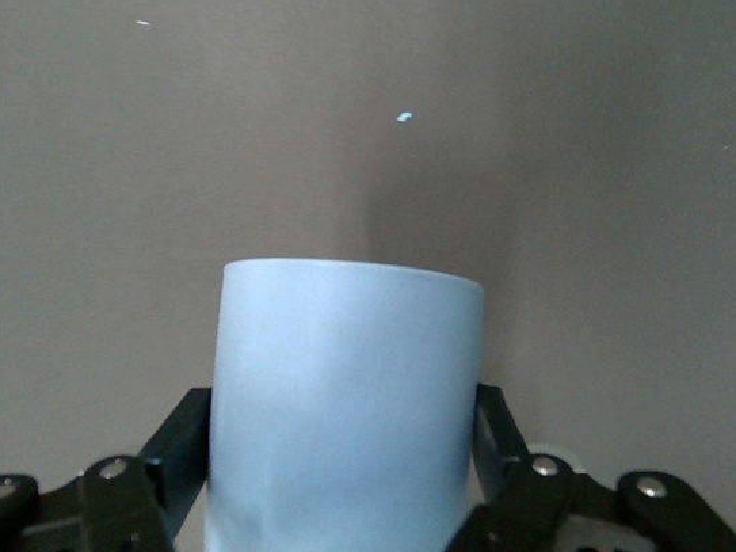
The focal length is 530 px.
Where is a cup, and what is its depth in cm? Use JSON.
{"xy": [347, 361], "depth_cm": 11.3}
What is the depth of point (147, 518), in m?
0.09
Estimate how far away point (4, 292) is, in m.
0.27
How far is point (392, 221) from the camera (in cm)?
26.6
